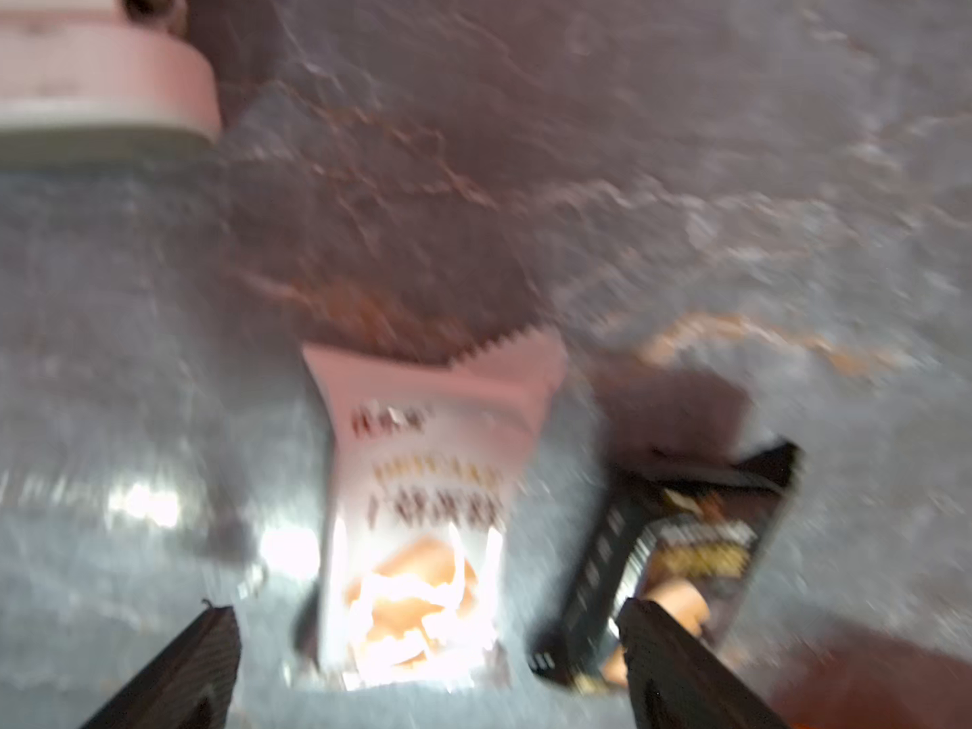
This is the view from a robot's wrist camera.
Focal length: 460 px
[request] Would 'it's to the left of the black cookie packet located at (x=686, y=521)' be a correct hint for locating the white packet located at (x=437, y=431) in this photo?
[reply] Yes.
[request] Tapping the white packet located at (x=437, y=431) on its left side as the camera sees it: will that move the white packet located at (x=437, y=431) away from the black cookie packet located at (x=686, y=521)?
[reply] No.
